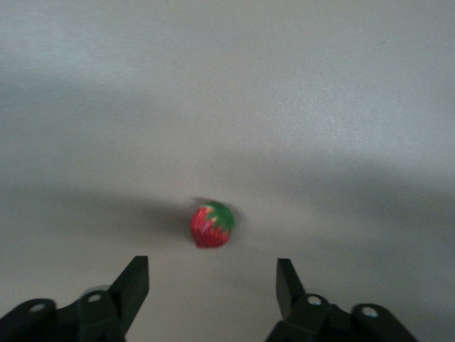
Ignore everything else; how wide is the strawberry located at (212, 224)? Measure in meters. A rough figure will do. about 0.03 m
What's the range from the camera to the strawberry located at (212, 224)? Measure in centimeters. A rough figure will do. about 19 cm
